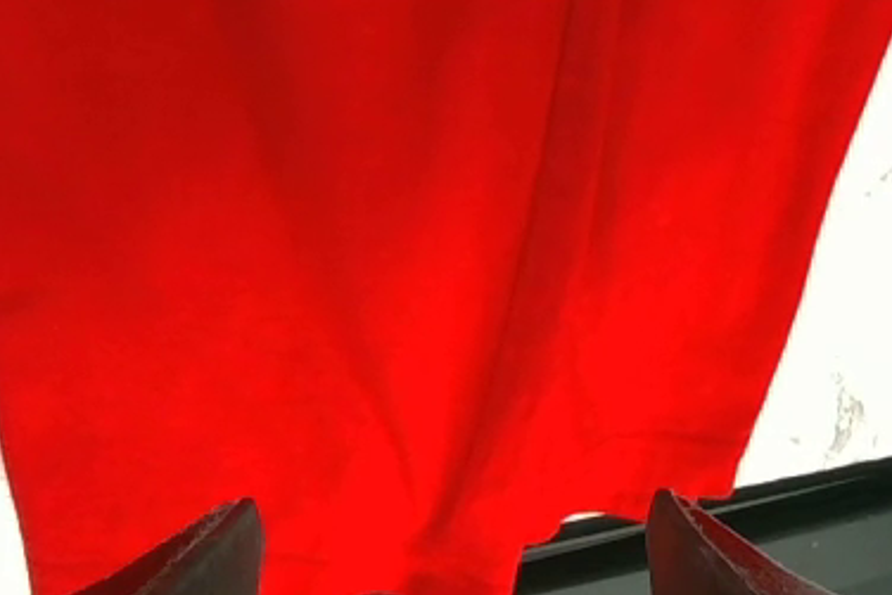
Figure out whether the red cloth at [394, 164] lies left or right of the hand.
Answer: Left.
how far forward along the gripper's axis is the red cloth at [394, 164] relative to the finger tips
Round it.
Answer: 3in.
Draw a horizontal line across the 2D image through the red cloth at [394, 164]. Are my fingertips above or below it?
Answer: Below.
